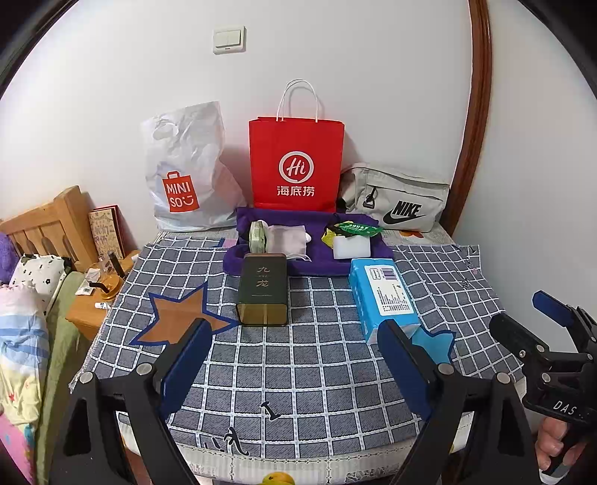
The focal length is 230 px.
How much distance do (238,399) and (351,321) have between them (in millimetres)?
232

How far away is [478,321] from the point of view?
14.78 inches

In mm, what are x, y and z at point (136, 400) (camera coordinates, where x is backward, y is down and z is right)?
(-51, 46, -52)

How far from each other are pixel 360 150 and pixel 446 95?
394mm

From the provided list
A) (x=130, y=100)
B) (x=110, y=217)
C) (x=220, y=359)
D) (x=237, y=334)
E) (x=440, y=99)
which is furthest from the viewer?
(x=110, y=217)

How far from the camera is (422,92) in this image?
49.3 cm

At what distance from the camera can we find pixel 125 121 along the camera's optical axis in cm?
48.5

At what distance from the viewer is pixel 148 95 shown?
45.0 cm

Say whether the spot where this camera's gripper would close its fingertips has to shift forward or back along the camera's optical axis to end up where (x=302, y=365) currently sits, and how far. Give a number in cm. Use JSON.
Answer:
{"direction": "forward", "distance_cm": 19.3}

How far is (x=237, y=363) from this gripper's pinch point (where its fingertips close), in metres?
0.239

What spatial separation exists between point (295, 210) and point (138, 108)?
0.609 m

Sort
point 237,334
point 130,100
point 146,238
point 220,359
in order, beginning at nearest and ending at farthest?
point 220,359, point 237,334, point 130,100, point 146,238

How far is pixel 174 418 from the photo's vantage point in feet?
0.751

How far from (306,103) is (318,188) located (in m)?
0.256

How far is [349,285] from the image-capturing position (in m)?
0.457

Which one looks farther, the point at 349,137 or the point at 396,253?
the point at 349,137

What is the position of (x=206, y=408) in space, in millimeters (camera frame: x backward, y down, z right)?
(-254, 208, -123)

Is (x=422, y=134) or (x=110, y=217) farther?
(x=110, y=217)

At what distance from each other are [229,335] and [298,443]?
20.3cm

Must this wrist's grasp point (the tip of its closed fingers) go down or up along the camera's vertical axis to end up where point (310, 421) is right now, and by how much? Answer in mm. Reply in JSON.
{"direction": "down", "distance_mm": 185}

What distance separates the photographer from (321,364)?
1.066 feet

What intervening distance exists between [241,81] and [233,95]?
0.048m

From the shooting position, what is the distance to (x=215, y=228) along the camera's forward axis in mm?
588

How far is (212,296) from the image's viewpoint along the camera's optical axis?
1.360ft

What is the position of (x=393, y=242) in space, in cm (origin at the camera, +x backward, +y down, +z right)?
(-58.8, -4.6, 27.0)

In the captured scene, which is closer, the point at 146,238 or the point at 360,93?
the point at 360,93

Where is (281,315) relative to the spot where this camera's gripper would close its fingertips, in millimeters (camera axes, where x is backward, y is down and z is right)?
(-228, 54, -21)
